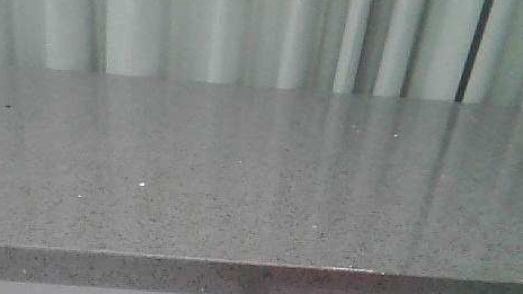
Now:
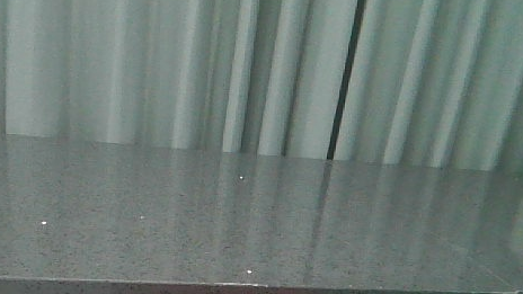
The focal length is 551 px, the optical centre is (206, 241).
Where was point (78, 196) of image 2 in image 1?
[177, 151]
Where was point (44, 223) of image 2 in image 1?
[142, 185]
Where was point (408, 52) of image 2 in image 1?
out of view
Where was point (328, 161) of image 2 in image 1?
[456, 103]
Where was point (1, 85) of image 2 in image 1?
[101, 20]
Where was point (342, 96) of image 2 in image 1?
[480, 26]
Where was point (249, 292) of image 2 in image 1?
[362, 278]
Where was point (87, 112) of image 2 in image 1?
[188, 48]
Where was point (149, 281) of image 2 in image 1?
[251, 261]
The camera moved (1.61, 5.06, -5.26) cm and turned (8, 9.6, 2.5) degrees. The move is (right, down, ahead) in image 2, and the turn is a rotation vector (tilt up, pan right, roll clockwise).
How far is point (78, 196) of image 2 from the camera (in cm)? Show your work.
Same point in image 1: (177, 151)
Lens distortion: small
Corrected for the turn = (177, 151) rotated by (-8, -9.6, -2.5) degrees = (81, 231)
Shift in y = 231 - 196 = 35 px
Pixels from centre = 231 - 241 = -10 px
Depth = (focal length * move down - pixels from centre * move ahead) / shift = (551 * 5.06 - (-10) * (-5.26)) / 35 = (2788.06 - 52.6) / 35 = 2735.46 / 35 = 78.2 cm
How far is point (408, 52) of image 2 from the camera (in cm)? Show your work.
Same point in image 1: out of view, so can't triangulate
Depth ≈ 115.7 cm
